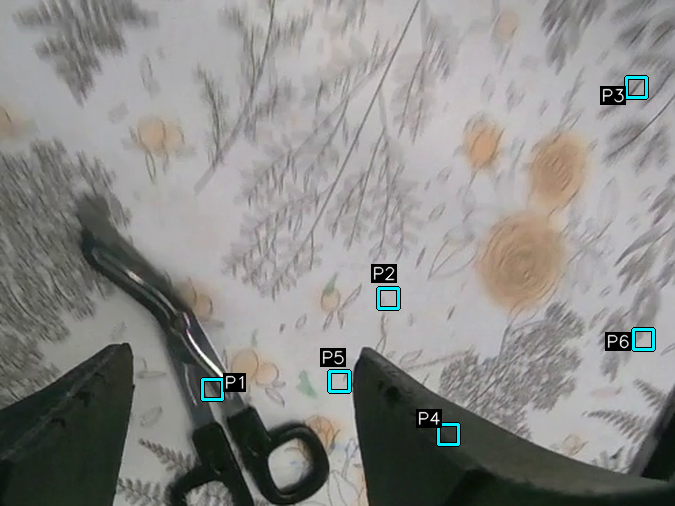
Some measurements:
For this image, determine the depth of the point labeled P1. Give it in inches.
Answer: 8.7
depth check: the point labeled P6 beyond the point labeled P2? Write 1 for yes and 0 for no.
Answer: 1
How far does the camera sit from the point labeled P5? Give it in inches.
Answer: 9.5
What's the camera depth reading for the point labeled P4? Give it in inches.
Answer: 3.6
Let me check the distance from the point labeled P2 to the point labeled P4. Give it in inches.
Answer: 6.1
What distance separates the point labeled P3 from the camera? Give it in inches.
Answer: 11.1
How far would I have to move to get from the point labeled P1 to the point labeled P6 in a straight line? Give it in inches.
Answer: 8.0
